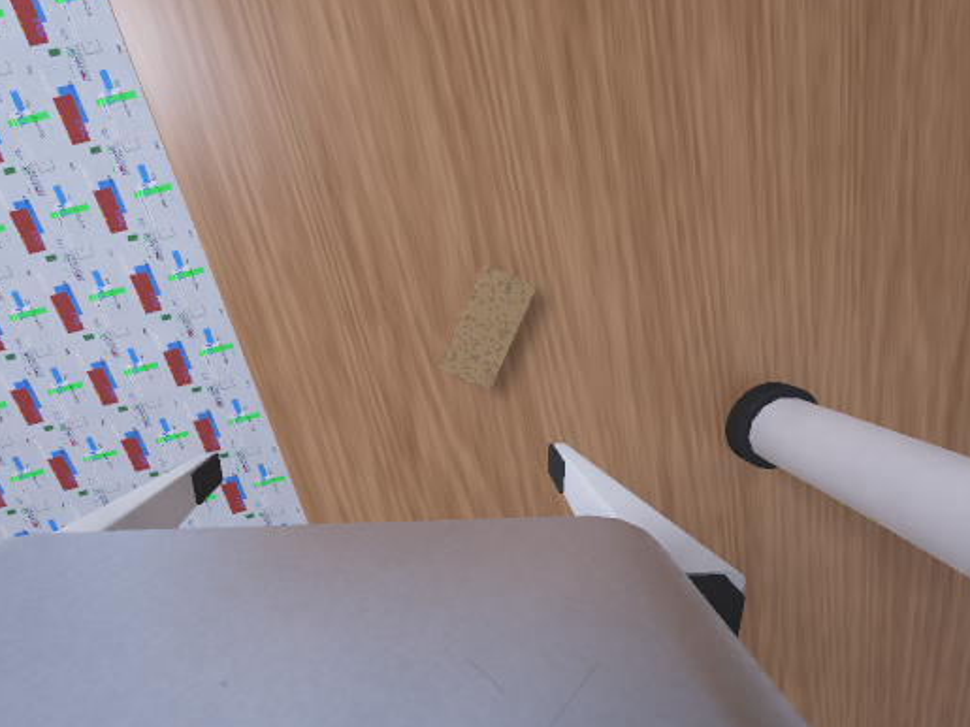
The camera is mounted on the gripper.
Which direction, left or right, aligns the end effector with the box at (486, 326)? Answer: right
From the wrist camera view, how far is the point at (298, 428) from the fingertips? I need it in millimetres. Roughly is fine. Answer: 291
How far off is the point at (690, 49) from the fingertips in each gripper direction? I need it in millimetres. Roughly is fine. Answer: 231 to the right, 237 up, 278 forward
